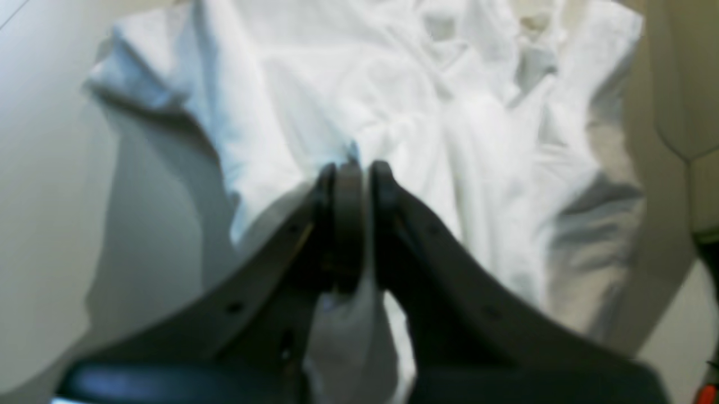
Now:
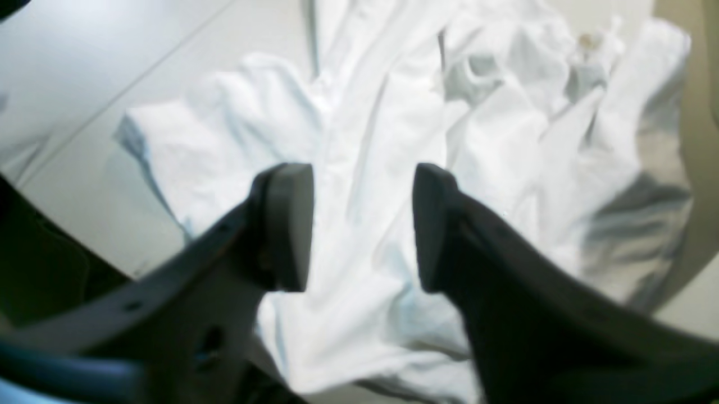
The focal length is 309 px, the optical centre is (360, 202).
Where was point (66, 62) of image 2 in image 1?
out of view
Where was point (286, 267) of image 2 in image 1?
on the gripper
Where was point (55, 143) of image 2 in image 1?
out of view
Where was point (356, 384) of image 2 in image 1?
out of view
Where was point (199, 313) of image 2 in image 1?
on the gripper
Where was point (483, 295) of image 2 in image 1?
on the gripper
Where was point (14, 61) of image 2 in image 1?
out of view
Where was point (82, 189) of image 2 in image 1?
out of view
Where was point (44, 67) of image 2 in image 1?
out of view
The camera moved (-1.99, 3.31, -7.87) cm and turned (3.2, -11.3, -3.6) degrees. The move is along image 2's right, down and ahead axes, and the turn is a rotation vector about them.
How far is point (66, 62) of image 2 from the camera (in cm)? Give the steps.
Match in image 1: out of view, so can't triangulate
Depth ≈ 27.6 cm
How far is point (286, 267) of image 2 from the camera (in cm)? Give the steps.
Match in image 1: it moves with the camera, so can't triangulate
Depth ≈ 8.9 cm
